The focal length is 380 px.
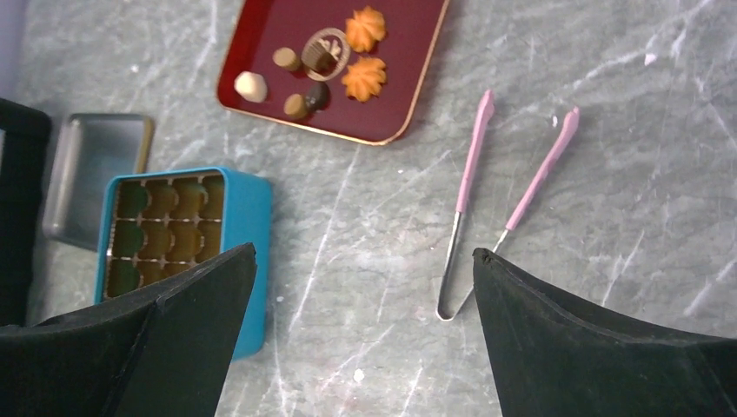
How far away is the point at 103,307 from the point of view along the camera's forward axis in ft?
0.28

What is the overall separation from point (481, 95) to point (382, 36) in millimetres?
115

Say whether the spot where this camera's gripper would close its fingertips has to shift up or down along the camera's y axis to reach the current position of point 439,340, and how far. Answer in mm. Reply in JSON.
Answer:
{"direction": "down", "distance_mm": 90}

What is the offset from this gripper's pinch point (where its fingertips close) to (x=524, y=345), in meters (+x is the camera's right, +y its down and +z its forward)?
(0.044, 0.017, -0.053)

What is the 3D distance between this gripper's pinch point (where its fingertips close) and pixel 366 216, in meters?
0.20

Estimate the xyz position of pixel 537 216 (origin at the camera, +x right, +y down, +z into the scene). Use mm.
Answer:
(123, 8, 285)

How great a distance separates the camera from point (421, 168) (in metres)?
0.33

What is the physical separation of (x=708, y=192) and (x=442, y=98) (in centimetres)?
20.0

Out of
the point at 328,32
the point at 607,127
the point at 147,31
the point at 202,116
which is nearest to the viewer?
the point at 607,127

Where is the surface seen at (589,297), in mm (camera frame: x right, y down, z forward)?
(152, 64, 265)

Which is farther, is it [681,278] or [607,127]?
[607,127]

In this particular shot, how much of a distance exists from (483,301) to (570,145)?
20.3 centimetres

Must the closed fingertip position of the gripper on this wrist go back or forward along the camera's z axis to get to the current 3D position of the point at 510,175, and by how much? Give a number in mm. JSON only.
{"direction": "forward", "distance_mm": 148}

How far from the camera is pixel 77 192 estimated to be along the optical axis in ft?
1.76

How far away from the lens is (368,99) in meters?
0.35

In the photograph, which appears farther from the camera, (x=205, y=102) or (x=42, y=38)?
(x=42, y=38)

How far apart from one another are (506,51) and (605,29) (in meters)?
0.07

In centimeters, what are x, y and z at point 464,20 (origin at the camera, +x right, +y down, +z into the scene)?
(7.8, -16.4, 33.0)

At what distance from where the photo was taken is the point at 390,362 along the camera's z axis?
0.32 m

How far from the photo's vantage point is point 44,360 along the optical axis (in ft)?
0.18

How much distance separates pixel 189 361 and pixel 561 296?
0.319 ft

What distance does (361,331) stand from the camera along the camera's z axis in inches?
13.05

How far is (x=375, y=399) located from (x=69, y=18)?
2.451ft

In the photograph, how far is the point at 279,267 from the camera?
1.235ft

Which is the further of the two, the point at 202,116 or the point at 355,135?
the point at 202,116

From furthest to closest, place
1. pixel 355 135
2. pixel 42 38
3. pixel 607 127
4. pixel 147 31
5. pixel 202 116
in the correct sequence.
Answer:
pixel 42 38 > pixel 147 31 > pixel 202 116 > pixel 355 135 > pixel 607 127

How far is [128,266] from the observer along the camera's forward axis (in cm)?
41.7
